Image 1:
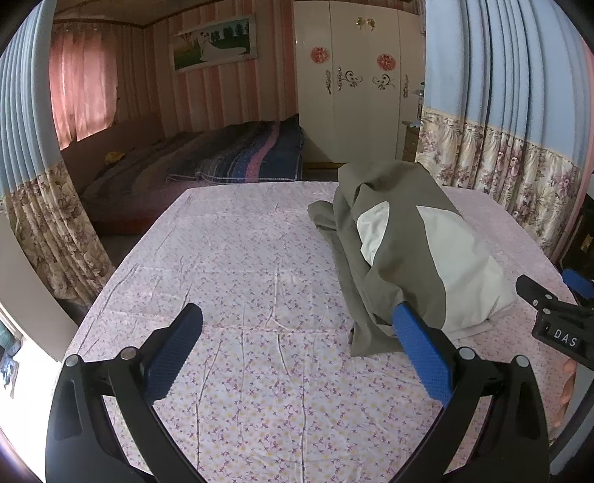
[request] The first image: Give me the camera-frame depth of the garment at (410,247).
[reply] about 27.2 cm
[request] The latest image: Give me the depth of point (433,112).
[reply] about 55.2 cm
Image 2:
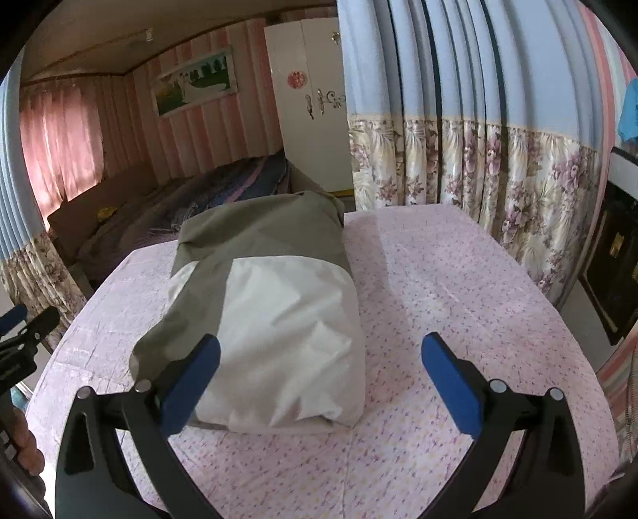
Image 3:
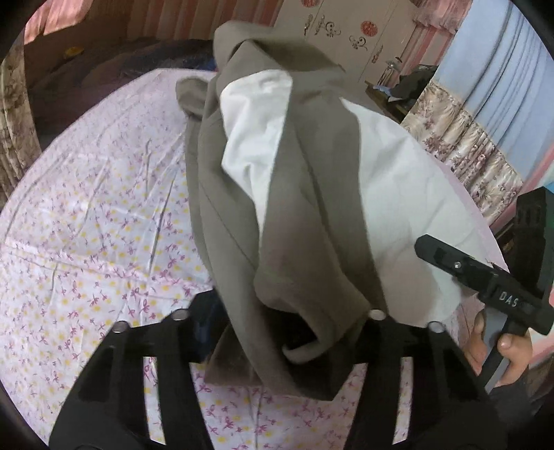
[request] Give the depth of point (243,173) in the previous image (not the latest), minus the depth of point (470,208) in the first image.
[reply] 171.8 cm
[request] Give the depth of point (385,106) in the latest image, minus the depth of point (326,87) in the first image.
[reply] -71.4 cm
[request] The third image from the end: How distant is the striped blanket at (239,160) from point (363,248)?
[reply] about 138.3 cm
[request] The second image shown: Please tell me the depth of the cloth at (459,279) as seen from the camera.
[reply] about 33.9 cm
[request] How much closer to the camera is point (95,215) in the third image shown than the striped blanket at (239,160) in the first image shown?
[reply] 135.3 cm
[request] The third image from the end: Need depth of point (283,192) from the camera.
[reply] about 60.4 cm
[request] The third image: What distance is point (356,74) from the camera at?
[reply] about 204.3 cm
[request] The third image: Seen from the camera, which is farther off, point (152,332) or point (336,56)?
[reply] point (336,56)
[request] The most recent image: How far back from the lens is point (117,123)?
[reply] about 18.9 cm
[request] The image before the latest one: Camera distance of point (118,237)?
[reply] about 149.8 cm
